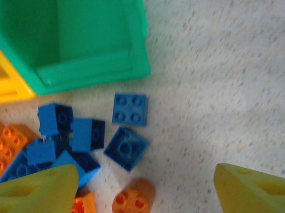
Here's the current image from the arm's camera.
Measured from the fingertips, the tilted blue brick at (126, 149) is 7.6 centimeters away.
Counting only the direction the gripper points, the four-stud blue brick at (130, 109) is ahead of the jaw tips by 8.3 centimeters.
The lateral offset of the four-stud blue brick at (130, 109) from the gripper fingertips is 1.4 centimeters left.
